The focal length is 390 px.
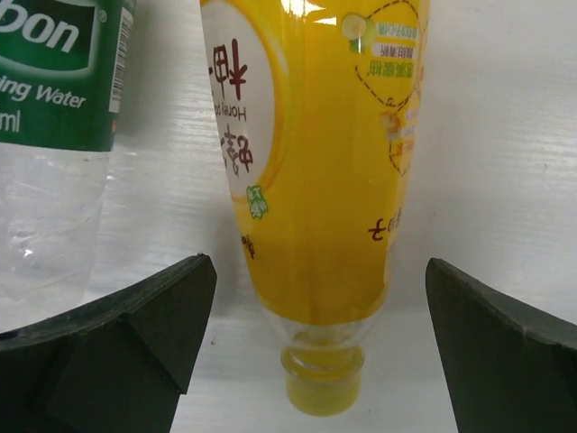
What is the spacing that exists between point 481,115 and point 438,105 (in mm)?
18

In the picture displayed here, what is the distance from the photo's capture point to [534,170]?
0.153 metres

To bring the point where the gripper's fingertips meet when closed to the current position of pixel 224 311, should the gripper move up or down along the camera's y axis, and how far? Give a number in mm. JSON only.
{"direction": "down", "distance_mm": 23}

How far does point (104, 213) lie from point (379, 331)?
0.416 feet

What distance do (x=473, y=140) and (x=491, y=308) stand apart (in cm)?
8.9

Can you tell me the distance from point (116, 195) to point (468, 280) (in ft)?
0.449

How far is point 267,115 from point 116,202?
0.305 feet

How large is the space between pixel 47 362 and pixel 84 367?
10 millimetres

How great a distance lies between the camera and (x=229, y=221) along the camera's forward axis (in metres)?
0.165

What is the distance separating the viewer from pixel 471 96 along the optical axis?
0.150 metres

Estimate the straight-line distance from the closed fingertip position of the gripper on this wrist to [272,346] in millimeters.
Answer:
51

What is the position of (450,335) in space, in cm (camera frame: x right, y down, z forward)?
(4.9, 3.6, 11.3)

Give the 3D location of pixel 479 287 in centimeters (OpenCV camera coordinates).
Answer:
(5.3, 2.0, 10.3)

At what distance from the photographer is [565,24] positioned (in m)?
0.142

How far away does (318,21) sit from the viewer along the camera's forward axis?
9.2cm

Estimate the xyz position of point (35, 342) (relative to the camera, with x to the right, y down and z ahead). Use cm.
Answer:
(-4.4, 2.2, 7.3)

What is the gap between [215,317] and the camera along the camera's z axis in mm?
174

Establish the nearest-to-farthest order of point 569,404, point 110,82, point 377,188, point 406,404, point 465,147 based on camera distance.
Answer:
point 569,404 < point 377,188 < point 110,82 < point 465,147 < point 406,404

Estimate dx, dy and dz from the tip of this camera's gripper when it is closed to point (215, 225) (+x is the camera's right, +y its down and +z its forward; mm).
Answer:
(-42, -15, 17)

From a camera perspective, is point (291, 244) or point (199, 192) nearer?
point (291, 244)

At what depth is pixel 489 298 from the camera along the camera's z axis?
94 mm

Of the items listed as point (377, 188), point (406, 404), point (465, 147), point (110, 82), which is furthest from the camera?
point (406, 404)

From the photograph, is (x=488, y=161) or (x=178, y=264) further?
(x=488, y=161)

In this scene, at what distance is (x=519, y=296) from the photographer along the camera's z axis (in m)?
0.164

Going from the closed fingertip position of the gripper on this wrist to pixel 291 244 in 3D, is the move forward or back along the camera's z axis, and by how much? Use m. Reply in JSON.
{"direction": "back", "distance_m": 0.036}

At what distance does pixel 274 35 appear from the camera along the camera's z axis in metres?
0.095

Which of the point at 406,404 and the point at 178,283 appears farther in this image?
the point at 406,404
